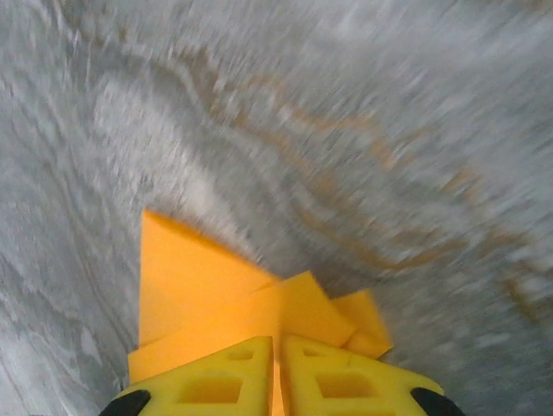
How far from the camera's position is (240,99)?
0.295ft

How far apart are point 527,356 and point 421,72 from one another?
0.051 m

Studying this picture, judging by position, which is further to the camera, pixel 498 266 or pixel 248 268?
pixel 248 268

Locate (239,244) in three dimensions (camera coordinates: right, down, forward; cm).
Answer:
(-1.0, 1.0, 9.9)

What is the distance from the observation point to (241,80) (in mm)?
89

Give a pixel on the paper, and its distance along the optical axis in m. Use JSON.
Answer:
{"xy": [195, 280], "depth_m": 0.110}

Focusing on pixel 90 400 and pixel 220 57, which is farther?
pixel 90 400

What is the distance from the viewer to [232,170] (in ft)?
0.315

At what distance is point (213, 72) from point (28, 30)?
12.5 centimetres

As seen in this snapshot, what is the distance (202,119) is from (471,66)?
67mm

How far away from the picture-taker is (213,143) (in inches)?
3.90

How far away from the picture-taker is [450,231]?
2.52 inches

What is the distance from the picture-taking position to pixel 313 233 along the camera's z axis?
83 mm

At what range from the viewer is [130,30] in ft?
0.375

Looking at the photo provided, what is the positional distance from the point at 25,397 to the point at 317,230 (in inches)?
13.03

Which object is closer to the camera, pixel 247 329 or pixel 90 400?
pixel 247 329

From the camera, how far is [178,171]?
0.111 m

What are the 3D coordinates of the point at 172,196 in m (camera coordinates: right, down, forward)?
(-0.033, -0.003, 0.115)
